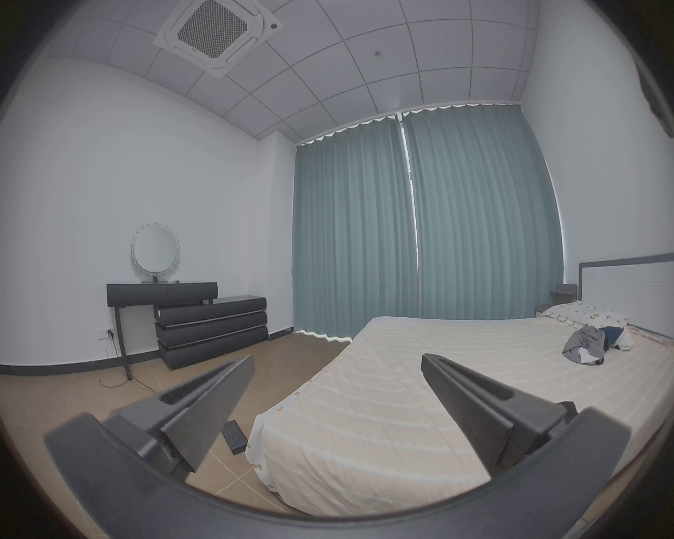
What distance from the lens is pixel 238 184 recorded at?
211.7 centimetres

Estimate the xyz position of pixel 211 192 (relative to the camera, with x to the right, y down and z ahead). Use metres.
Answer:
(-1.463, -0.910, 1.793)

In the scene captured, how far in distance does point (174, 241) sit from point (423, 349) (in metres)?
2.235

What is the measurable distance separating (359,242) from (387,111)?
1.814 metres

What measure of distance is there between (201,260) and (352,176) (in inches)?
80.98

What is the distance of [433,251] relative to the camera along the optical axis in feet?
5.716

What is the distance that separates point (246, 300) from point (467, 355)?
202.4 centimetres

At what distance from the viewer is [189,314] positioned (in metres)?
1.323

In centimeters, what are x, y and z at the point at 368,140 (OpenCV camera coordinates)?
(43.2, -169.5, 207.0)

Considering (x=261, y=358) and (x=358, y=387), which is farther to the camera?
(x=261, y=358)

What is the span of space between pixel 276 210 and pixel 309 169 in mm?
832

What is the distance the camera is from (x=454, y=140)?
1.592 m

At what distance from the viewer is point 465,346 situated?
31.94 inches

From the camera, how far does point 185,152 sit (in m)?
1.427

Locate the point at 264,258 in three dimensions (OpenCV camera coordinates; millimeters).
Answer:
(-890, -135, 2176)

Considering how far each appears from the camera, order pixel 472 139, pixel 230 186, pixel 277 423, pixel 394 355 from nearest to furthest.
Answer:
pixel 277 423
pixel 394 355
pixel 472 139
pixel 230 186

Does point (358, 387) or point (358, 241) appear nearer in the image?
point (358, 387)

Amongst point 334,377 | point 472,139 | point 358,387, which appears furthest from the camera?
point 472,139

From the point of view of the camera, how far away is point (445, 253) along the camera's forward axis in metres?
1.687

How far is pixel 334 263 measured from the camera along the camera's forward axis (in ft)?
7.418

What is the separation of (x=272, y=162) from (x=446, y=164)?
86.49 inches

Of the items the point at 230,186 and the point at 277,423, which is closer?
the point at 277,423

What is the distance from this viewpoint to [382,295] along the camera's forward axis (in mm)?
1980
